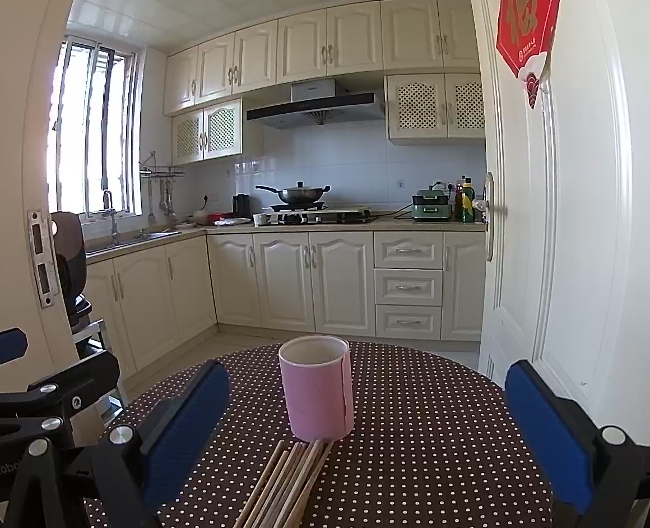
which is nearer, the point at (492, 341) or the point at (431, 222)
point at (492, 341)
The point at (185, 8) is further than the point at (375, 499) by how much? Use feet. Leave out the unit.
5
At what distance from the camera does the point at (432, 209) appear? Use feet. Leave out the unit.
6
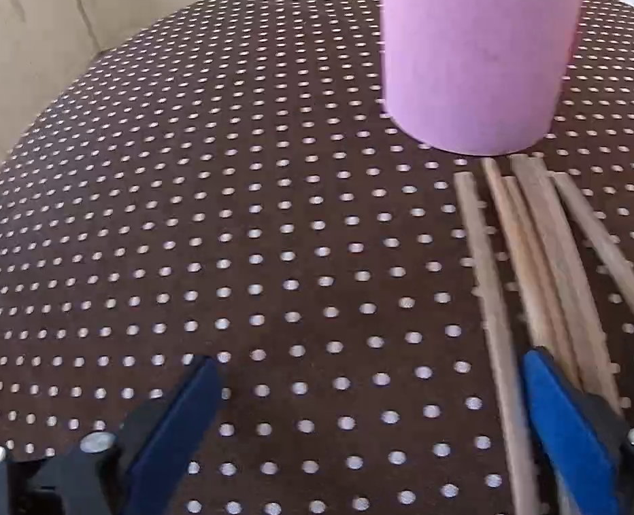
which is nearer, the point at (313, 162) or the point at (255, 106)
point at (313, 162)
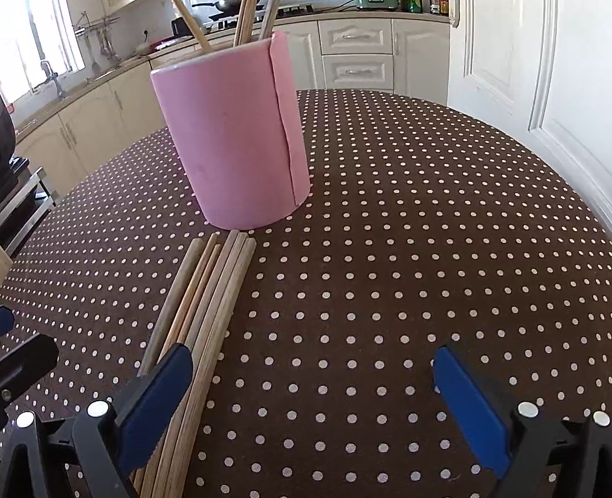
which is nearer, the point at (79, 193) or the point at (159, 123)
point at (79, 193)
